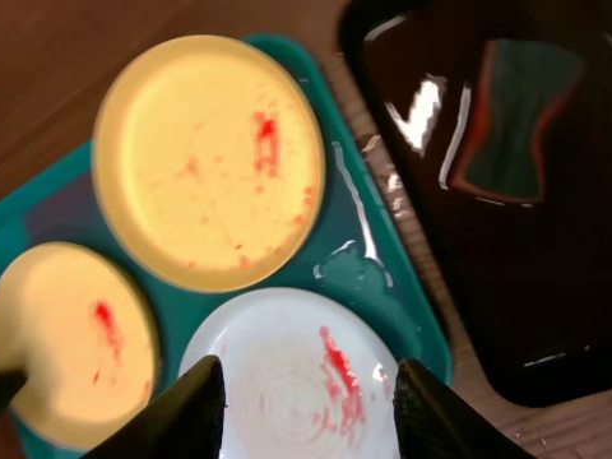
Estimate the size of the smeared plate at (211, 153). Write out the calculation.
True size ≈ 19.1 cm
Opposite edges: (208, 36), (208, 291)
Size in pixels = 291 - 36 = 255 px
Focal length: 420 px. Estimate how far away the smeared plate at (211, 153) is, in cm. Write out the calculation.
Distance from the camera = focal length * true size / size in pixels = 420 * 19.1 / 255 = 31.5 cm
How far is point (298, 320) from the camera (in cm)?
31.0
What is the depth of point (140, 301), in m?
0.358
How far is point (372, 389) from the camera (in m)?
0.296
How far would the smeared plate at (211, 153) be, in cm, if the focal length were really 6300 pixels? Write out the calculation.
Distance from the camera = focal length * true size / size in pixels = 6300 * 19.1 / 255 = 471.9 cm
